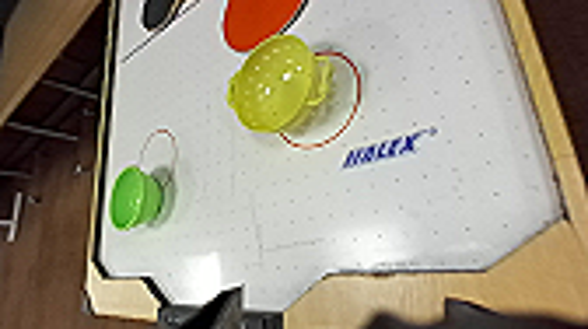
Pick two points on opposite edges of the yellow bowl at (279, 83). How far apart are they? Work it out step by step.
True span ≈ 12.0 cm
Edges: (241, 122), (310, 53)
Span in the image = √((310 − 241)² + (122 − 53)²) = 98 px
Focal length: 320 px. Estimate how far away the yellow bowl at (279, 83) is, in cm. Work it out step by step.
Depth = focal length × true span / span in the image = 320 × 12.0 / 98 = 39.2 cm
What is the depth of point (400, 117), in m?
0.318
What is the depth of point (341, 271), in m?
0.326
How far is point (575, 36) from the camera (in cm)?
83.7
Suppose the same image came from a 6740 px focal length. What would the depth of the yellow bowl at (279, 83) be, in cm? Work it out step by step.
Depth = focal length × true span / span in the image = 6740 × 12.0 / 98 = 825.3 cm
